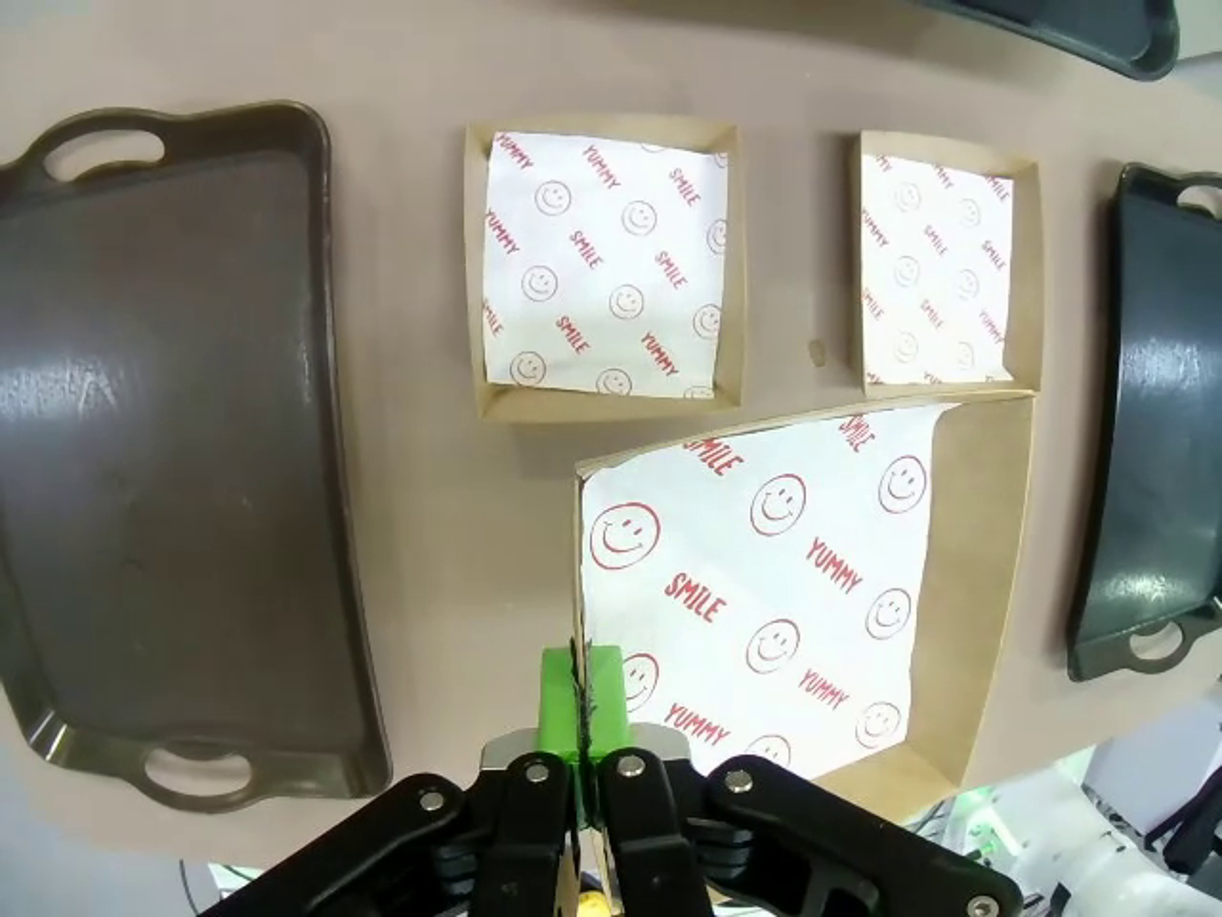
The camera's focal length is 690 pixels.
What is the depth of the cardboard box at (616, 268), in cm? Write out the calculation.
Real span: about 13.9 cm
Endpoints: (466, 268), (745, 268)
Span in the image = 745 - 466 = 279 px
Depth = focal length * real span / span in the image = 690 * 13.9 / 279 = 34.4 cm
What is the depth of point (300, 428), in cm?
33.7
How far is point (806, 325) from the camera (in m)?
0.367
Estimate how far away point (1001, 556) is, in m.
0.182
